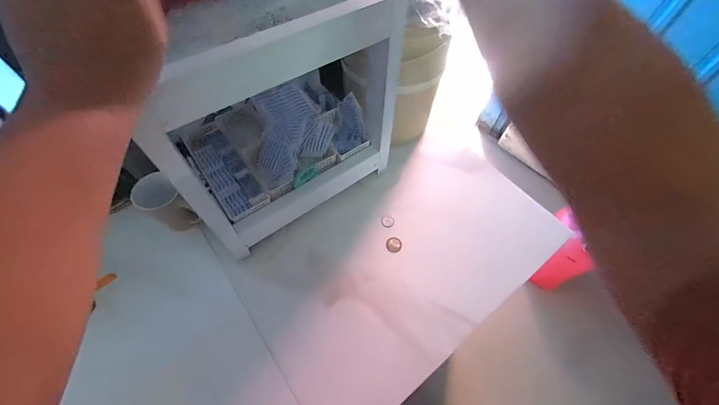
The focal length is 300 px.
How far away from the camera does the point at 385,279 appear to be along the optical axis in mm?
565

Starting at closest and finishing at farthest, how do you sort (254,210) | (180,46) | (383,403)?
(180,46), (383,403), (254,210)

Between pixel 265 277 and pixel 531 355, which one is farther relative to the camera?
pixel 531 355

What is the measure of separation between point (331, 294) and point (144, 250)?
0.332 metres

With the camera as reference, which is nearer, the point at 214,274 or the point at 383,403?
the point at 383,403

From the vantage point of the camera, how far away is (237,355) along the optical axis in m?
0.562

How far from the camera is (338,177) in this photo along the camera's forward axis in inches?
23.49

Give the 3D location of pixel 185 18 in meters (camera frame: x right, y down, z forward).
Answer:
(-0.229, -0.242, 0.402)

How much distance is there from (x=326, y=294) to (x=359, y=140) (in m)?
0.300

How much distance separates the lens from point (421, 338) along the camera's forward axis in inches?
20.03

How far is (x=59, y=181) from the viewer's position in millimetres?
185

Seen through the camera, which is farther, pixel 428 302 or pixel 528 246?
pixel 428 302

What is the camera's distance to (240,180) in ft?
1.787

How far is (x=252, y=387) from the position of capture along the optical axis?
548mm

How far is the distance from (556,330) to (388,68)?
55.1cm

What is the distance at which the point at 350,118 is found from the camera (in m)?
0.615

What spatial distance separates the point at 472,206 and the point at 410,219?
120 mm

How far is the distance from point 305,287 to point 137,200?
0.323 metres

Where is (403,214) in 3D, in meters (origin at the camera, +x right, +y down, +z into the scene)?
(0.088, 0.025, 0.612)

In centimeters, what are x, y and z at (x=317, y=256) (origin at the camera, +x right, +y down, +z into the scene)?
(-8.0, 10.3, 57.7)

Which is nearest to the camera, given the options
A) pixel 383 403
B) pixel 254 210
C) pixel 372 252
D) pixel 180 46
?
pixel 180 46

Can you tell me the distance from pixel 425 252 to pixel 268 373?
37.0 centimetres

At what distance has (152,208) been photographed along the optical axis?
53.6 cm
